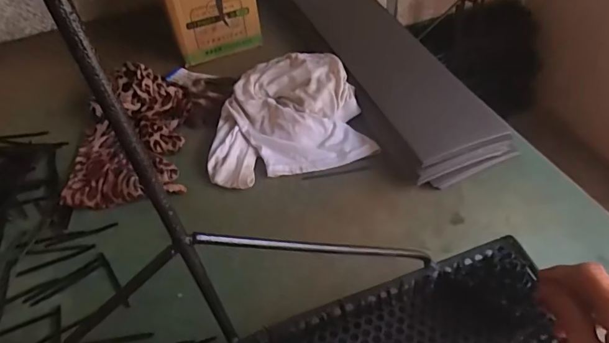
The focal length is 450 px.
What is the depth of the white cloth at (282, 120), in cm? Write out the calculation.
Edges: (210, 181), (375, 141)
True size ≈ 26.9 cm
Size in pixels = √((375 - 210)² + (181 - 141)²) = 170 px
Distance = focal length · true size / size in pixels = 450 · 26.9 / 170 = 71.2 cm
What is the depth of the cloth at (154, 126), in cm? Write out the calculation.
Edges: (126, 61), (126, 203)
True size ≈ 21.7 cm
Size in pixels = 203 - 61 = 142 px
Distance = focal length · true size / size in pixels = 450 · 21.7 / 142 = 68.8 cm
